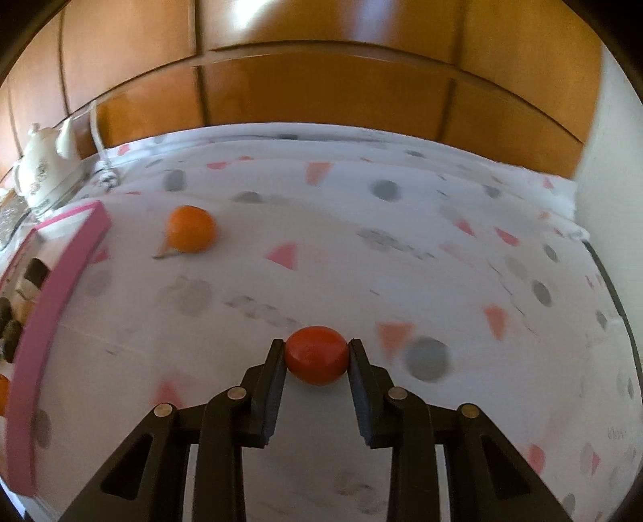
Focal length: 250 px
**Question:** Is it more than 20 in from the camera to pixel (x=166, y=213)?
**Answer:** No.

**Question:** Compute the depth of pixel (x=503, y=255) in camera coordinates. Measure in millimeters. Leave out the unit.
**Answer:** 193

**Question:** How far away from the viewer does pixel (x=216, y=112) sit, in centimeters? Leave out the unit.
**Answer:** 30.8

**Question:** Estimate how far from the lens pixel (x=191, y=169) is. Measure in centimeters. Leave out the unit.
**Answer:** 22.7

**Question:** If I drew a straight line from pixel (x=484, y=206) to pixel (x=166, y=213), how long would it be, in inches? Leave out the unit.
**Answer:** 13.5

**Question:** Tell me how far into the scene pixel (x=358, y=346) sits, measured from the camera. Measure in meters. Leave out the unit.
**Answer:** 0.108

